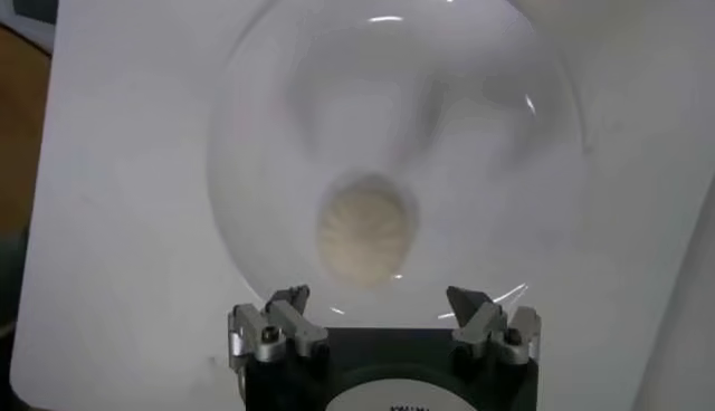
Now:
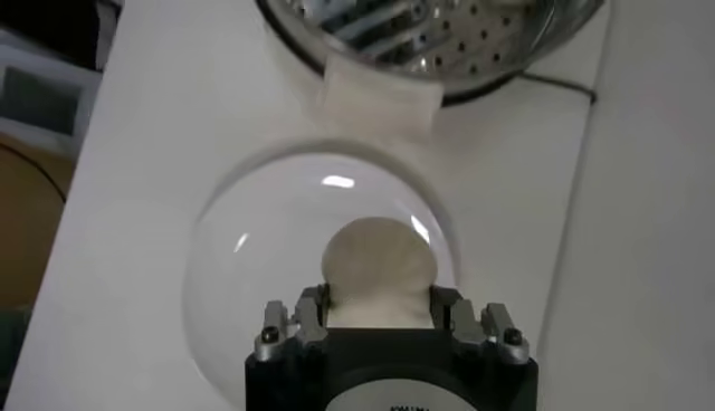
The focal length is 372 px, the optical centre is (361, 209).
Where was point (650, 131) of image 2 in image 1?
out of view
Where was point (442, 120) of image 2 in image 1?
out of view
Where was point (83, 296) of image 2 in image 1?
[93, 176]
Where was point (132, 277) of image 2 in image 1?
[149, 153]
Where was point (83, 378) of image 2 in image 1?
[104, 274]
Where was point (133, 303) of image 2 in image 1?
[153, 186]
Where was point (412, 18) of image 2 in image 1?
out of view
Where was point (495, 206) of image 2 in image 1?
[636, 58]
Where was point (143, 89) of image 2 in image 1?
out of view
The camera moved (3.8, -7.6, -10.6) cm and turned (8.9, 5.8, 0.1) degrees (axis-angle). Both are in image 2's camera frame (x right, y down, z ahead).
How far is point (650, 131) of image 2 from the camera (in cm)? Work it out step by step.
Match in image 1: out of view, so can't triangulate
Depth by eye ≈ 39.6 cm
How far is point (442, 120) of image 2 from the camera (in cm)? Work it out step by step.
Match in image 1: out of view, so can't triangulate
Depth by eye ≈ 46.6 cm
